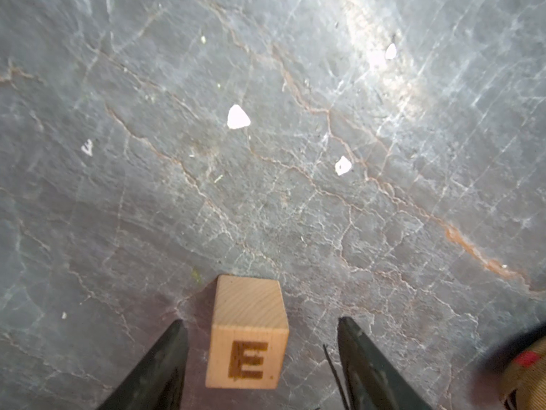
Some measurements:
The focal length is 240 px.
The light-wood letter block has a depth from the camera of 9.3 cm.
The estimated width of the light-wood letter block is 3.0 cm.
